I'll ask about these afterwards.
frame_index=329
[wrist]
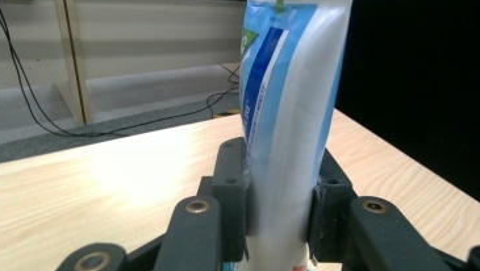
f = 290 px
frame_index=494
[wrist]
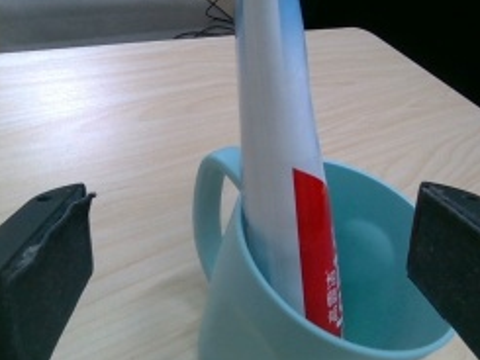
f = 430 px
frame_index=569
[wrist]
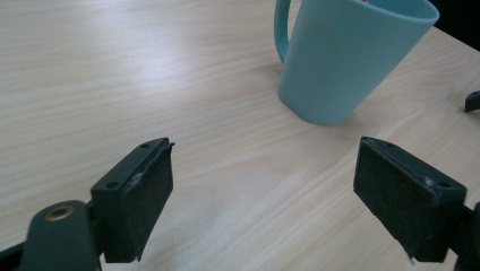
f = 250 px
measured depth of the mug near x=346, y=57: 0.162 m
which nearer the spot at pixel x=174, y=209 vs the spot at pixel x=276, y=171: the spot at pixel x=174, y=209
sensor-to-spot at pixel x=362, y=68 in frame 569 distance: 0.167 m
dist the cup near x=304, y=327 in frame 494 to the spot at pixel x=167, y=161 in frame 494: 0.202 m
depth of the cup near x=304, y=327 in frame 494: 0.128 m
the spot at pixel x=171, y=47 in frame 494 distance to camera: 0.428 m
